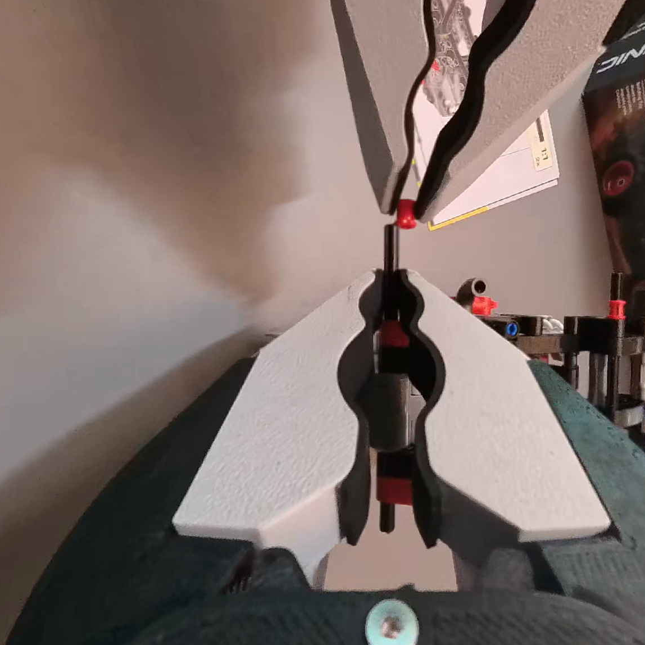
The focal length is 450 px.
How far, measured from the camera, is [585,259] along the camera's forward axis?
12.44 inches

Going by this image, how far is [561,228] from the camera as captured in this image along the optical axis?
30.1cm

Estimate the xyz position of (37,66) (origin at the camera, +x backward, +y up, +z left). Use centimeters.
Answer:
(-16.5, 8.6, 9.2)

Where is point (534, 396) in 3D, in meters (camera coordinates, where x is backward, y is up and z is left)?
(-0.080, -0.014, -0.040)

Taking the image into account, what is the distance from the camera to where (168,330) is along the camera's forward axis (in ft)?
0.62

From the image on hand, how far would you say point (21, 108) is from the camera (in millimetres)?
164

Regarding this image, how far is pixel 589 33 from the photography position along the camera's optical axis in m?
0.09

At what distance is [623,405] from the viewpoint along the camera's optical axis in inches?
7.44

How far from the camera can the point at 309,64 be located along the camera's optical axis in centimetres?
20.8

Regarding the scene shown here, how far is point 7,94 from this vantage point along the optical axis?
163 millimetres

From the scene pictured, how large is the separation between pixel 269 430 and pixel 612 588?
0.06 m

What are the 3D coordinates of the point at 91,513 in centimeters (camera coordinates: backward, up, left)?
(-7.2, -2.7, 3.2)

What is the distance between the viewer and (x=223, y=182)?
0.19 meters
